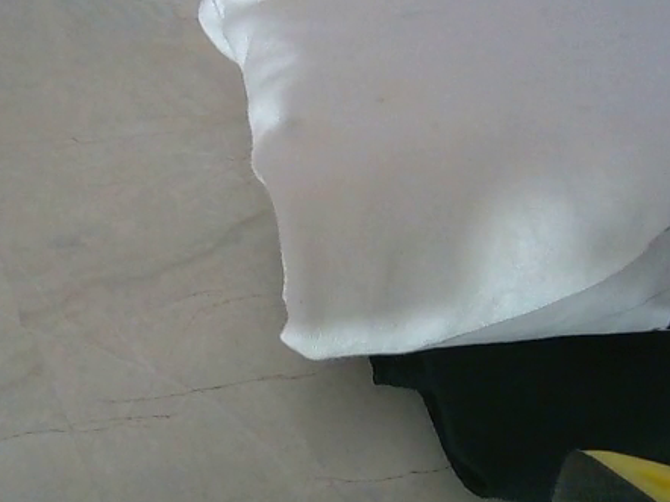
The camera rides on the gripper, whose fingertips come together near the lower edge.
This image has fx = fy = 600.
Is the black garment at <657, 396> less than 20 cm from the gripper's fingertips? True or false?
true
